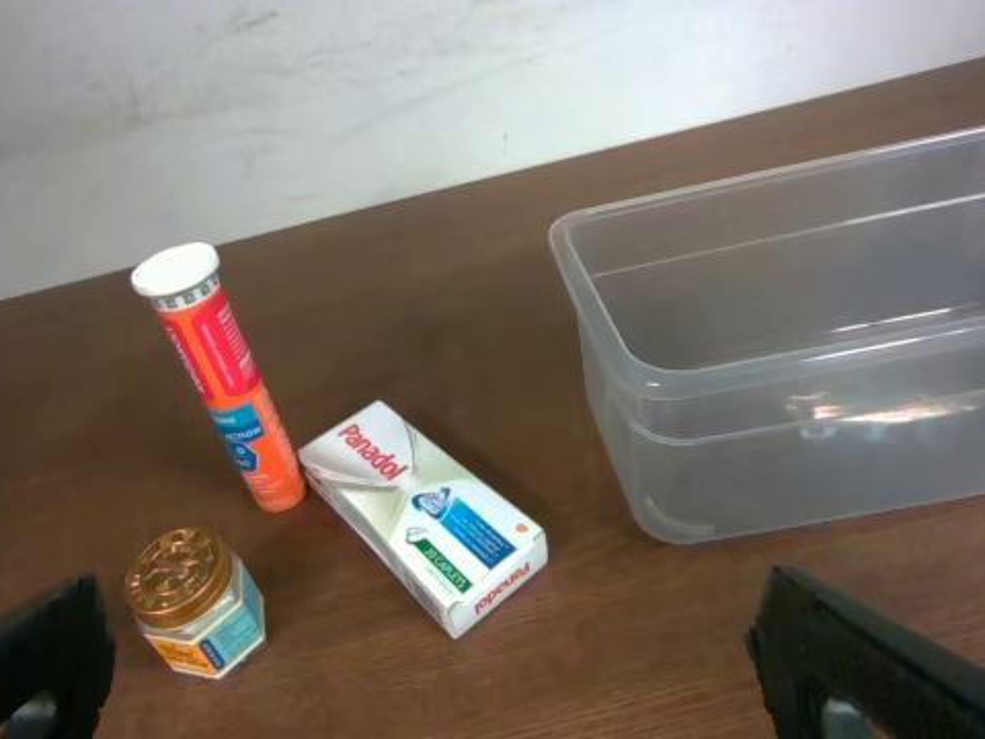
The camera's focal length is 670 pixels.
**Suppose the arm on whichever side of the frame is closer handles the slim orange tube. Is that the right-side arm?**
No

**Would the right arm have the shorter reach to the slim orange tube, if arms stood at the photo's left and right edges?**
No

